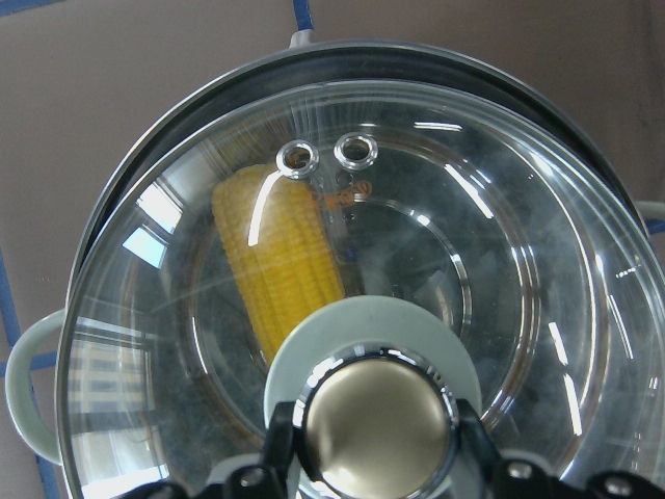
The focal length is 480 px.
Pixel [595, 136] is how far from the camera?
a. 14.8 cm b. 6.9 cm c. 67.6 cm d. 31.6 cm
d.
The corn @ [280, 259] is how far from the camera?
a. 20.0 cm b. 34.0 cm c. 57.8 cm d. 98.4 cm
a.
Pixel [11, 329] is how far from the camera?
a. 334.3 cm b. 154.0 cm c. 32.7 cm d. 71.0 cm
c.
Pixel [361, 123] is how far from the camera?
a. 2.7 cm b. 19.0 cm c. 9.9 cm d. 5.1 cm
b.
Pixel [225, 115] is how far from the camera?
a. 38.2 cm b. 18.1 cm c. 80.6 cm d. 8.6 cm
b.
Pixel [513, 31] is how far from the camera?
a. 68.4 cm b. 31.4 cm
b.
